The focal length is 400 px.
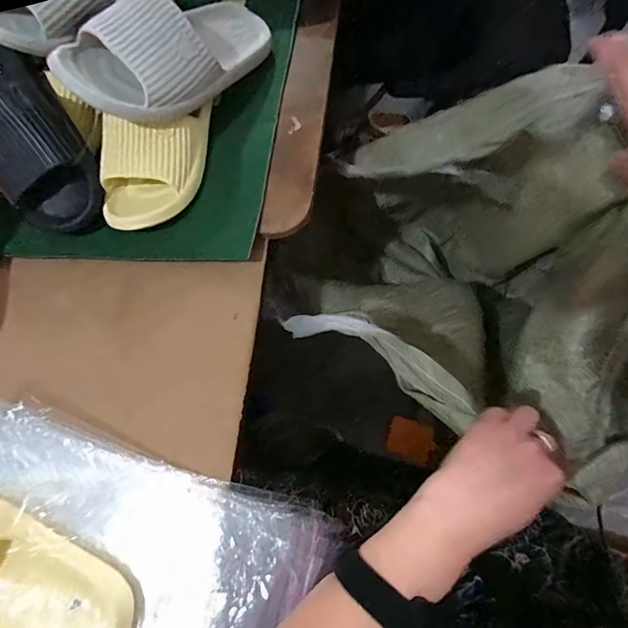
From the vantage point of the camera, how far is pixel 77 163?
469 millimetres

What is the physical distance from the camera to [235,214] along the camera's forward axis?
0.506 meters

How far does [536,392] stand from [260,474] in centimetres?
29.5

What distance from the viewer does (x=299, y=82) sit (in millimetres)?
549

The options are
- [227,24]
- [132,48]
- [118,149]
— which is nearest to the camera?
[132,48]

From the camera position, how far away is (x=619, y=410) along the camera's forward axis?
349 mm

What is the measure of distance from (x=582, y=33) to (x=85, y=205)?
2.022 m

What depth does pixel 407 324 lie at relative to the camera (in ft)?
1.728

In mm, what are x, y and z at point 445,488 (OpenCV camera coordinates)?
(97, 128, 290)

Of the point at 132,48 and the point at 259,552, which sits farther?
the point at 132,48

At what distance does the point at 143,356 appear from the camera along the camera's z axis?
511mm

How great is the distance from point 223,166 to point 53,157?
0.182 meters

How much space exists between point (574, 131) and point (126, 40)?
17.88 inches

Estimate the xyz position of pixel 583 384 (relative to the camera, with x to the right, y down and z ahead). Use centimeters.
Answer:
(26.1, 6.8, 37.8)

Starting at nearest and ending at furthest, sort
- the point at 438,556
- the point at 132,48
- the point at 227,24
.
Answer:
the point at 438,556 < the point at 132,48 < the point at 227,24

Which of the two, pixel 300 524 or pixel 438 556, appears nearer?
pixel 438 556

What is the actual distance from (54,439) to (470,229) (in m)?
0.724

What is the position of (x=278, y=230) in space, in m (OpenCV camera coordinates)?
(-0.040, -0.096, 0.461)

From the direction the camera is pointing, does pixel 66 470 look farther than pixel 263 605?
Yes

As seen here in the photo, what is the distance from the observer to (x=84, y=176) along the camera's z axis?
47.3 cm

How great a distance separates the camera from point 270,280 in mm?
605

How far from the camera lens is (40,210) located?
1.524 feet

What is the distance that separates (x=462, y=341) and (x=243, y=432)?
11.18 inches
